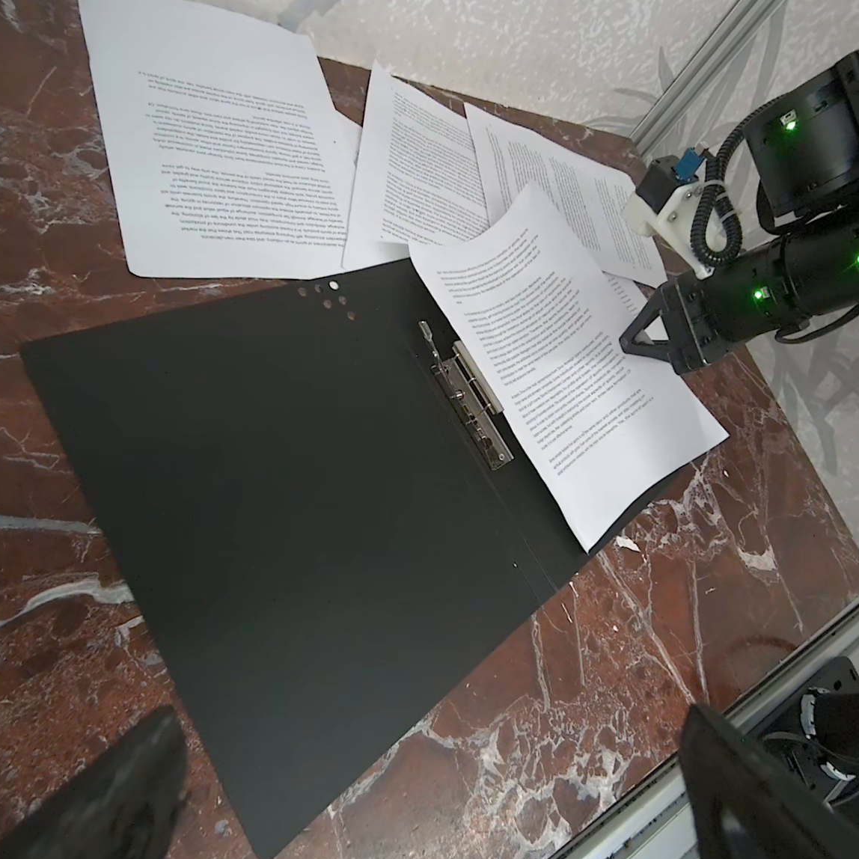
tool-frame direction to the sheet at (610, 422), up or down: down
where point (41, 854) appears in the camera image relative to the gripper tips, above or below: below
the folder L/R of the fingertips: left
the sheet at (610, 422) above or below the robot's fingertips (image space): above
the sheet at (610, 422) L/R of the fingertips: right
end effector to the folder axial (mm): 215
